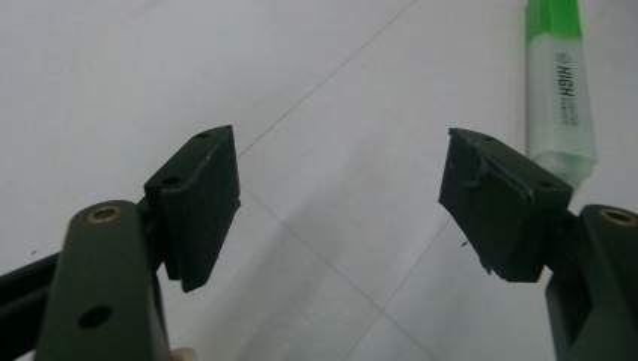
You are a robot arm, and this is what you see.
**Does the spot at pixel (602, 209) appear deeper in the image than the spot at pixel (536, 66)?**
no

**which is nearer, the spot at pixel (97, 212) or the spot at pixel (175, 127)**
Should be the spot at pixel (97, 212).

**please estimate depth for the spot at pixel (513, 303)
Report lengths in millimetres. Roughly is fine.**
Maybe 127mm.

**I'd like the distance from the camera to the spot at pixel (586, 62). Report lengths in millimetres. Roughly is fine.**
The depth is 175mm.

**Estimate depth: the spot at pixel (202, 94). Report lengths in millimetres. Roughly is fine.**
The spot at pixel (202, 94) sits about 173mm away.

